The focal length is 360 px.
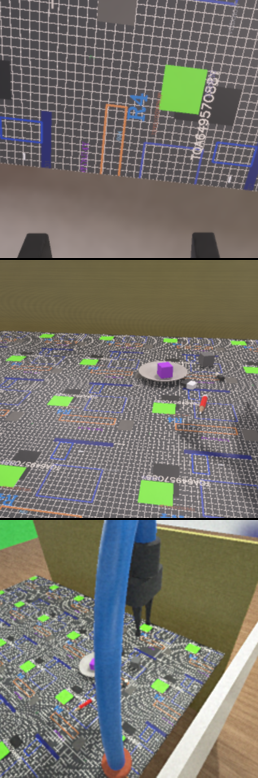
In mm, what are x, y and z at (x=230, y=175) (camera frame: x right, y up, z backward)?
(133, -61, -468)

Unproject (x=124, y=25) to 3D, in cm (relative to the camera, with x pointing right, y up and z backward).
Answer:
(-0.5, 11.1, -39.5)

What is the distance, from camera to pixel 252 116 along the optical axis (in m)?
0.432

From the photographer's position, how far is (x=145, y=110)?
0.435 m

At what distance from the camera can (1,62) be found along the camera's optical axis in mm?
418

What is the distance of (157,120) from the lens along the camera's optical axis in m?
0.440

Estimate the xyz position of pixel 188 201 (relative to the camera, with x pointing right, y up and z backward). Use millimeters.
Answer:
(102, -124, -615)

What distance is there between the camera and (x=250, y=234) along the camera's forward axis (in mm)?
554

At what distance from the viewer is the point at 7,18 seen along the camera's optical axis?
39.7 centimetres

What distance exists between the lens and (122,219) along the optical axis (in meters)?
0.555

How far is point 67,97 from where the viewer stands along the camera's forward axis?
1.418ft

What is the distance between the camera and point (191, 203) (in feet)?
1.999
